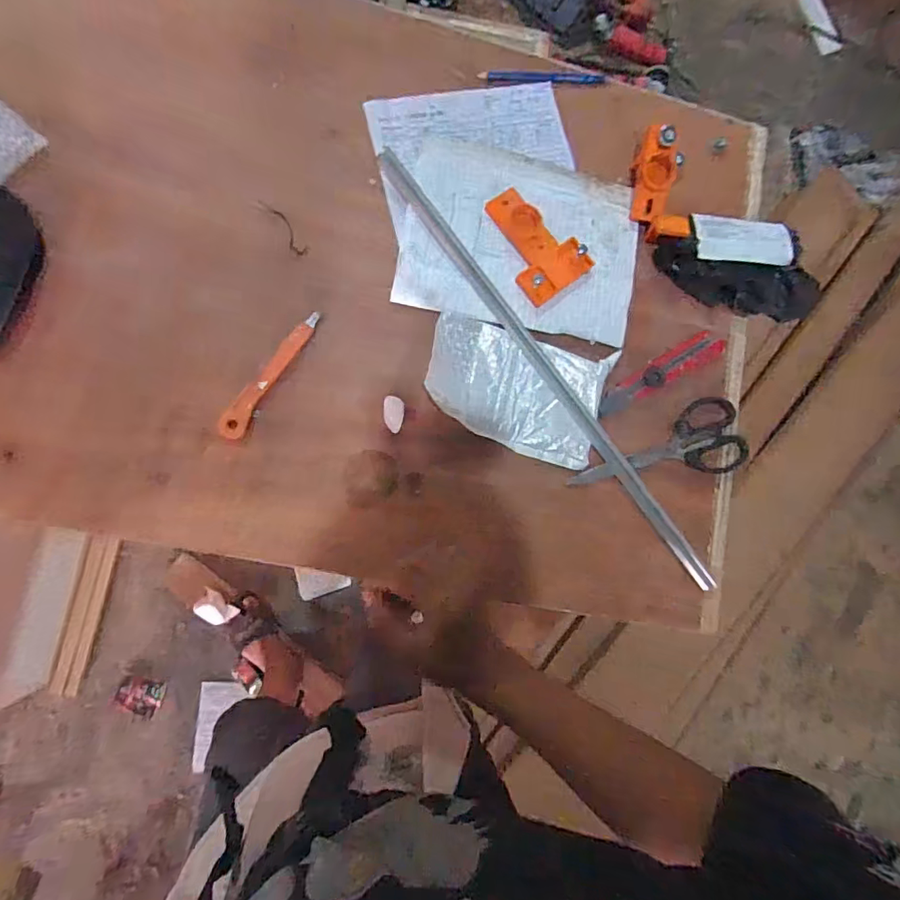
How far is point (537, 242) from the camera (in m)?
0.507
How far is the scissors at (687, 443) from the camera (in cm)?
53.1
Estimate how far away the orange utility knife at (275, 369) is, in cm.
47.4
